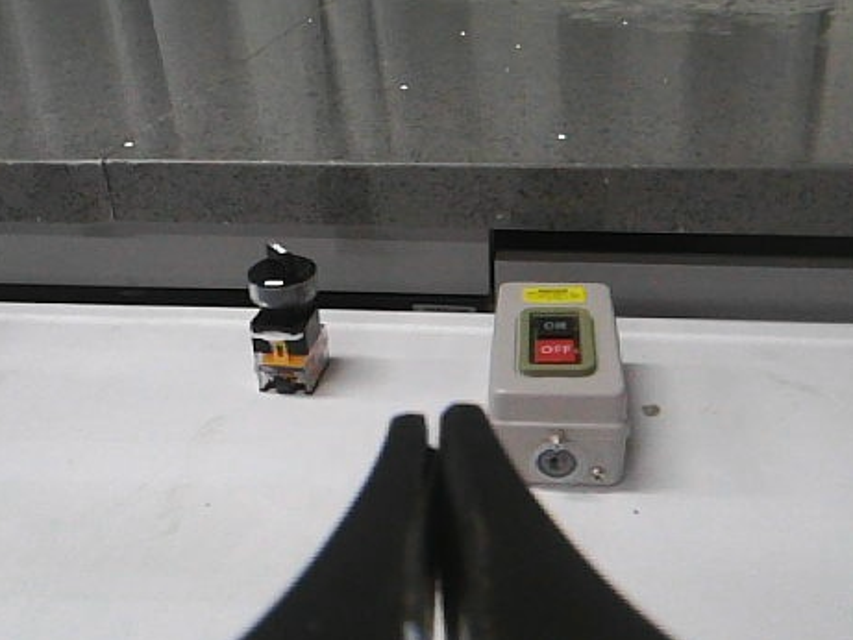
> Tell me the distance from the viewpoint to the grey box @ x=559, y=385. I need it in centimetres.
37.9 centimetres
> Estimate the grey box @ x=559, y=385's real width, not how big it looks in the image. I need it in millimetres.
56 millimetres
